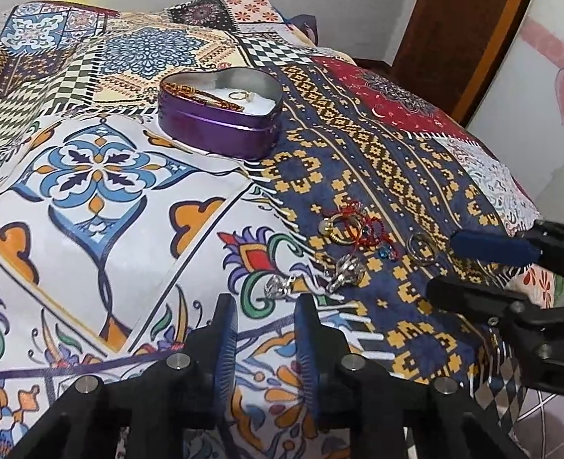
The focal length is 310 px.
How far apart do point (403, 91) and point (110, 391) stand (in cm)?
42.3

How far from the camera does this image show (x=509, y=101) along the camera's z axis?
0.83 m

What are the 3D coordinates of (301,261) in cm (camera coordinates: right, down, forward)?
(0.9, 1.5, 14.7)

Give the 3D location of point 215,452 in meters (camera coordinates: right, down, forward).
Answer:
(-0.021, 0.075, 0.081)

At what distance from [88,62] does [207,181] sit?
0.806ft

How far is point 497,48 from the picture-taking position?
2.525ft

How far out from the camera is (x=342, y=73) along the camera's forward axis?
34.1 cm

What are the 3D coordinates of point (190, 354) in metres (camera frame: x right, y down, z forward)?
(-0.026, 0.036, 0.081)

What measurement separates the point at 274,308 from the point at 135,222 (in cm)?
7.1

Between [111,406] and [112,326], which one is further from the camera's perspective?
[112,326]

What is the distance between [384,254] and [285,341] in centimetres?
8.4

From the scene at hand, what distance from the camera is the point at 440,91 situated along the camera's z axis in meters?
1.59

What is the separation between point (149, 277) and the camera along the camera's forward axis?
0.12 metres

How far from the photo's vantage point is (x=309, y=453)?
0.287ft

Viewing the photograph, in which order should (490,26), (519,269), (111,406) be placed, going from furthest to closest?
1. (490,26)
2. (519,269)
3. (111,406)

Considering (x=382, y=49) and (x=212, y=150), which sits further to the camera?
(x=382, y=49)

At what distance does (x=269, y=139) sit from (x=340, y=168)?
0.05m

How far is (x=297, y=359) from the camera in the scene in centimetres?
11.1

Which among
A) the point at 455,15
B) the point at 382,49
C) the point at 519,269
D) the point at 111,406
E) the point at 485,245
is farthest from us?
the point at 382,49

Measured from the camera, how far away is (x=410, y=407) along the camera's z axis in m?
0.06

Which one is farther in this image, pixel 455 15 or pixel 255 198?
pixel 455 15

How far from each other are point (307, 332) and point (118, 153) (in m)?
0.14

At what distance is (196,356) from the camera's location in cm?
8.0
